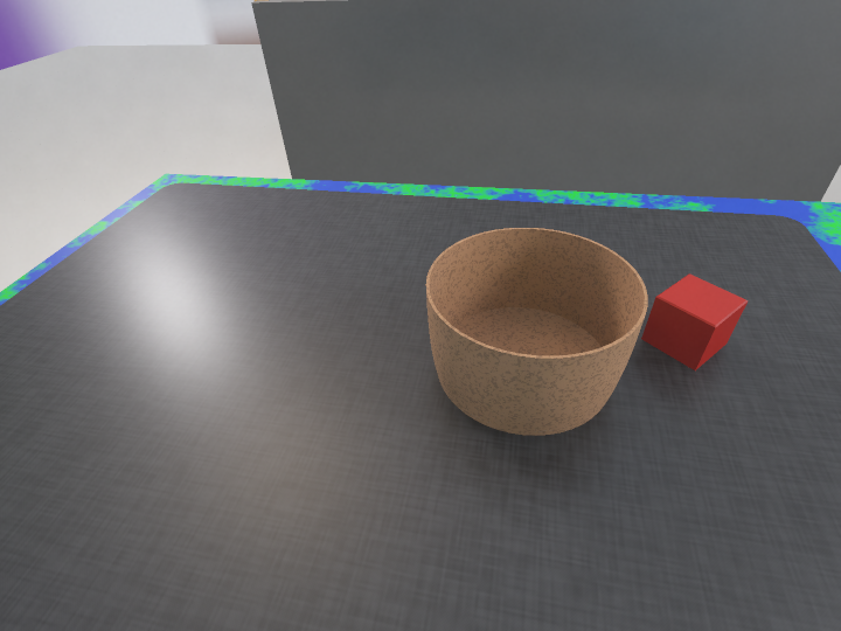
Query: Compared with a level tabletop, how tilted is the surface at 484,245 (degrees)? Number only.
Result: 90
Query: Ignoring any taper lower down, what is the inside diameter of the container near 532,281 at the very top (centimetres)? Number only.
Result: 10
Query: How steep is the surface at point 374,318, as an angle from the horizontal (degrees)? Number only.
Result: 0
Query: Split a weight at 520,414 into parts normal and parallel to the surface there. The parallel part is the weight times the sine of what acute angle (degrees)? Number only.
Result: 84
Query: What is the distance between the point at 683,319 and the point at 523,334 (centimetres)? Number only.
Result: 8
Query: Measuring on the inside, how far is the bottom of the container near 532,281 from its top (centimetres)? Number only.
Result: 5
